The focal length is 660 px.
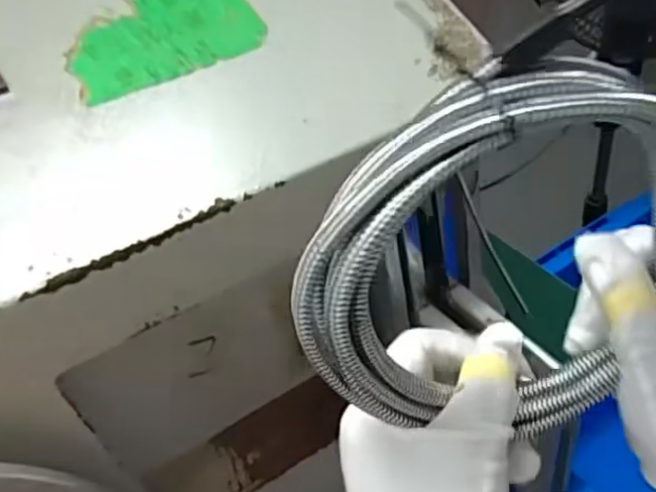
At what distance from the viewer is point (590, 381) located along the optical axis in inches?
9.77

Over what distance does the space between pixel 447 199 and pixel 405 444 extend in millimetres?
175

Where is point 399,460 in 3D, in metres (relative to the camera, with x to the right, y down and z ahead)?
(0.027, 0.079, 0.234)

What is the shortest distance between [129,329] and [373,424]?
10.8cm

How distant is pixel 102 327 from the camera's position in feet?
0.913

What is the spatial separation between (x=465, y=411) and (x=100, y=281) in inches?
5.68

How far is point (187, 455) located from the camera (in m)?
0.378

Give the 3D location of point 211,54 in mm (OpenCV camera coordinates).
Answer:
(-46, -82, 323)

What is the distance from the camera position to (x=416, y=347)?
0.260 meters

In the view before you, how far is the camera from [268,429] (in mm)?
398

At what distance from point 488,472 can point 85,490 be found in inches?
6.64

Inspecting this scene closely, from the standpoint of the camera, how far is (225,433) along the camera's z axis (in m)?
0.390

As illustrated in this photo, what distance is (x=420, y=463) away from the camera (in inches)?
9.08

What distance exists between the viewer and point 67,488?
282 millimetres

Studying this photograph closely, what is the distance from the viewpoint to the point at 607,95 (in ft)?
0.563

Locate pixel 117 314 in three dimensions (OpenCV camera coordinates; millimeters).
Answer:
(-78, 29, 279)
